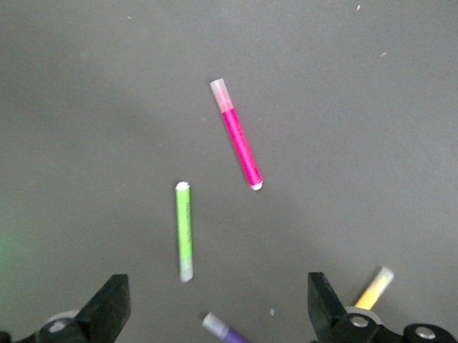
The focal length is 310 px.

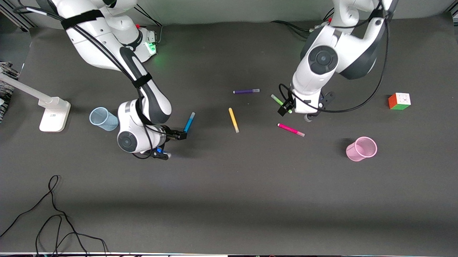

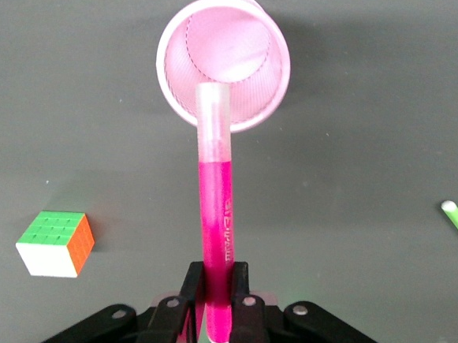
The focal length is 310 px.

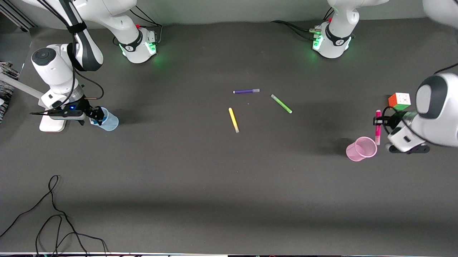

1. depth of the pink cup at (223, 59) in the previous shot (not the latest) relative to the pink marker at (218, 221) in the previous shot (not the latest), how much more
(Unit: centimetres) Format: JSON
{"answer_cm": 14.1}
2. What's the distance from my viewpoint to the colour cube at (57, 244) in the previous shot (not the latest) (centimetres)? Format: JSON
{"answer_cm": 36.8}
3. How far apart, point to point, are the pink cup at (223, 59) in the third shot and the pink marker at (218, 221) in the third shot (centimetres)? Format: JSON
{"answer_cm": 18.9}
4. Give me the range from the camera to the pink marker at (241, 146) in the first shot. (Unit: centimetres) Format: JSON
{"answer_cm": 34.9}
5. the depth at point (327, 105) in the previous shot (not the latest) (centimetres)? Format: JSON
{"answer_cm": 31.6}
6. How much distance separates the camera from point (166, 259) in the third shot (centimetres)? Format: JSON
{"answer_cm": 46.0}
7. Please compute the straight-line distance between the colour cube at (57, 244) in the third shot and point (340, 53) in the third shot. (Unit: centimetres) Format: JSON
{"answer_cm": 37.8}
